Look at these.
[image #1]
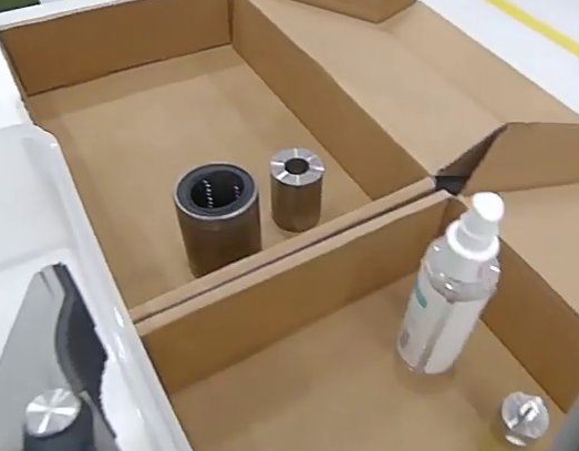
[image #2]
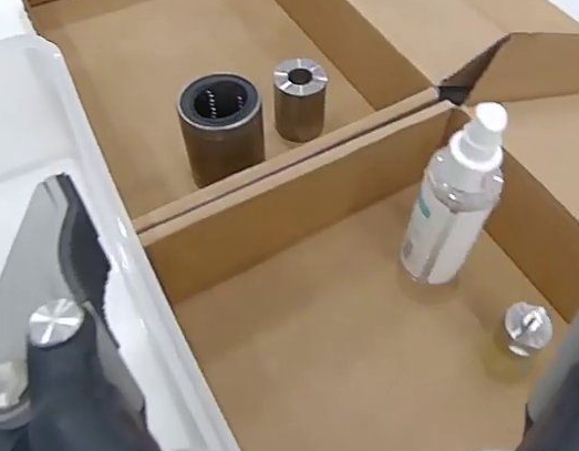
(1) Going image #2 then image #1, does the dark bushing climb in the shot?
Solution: no
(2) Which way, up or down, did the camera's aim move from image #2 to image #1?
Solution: up
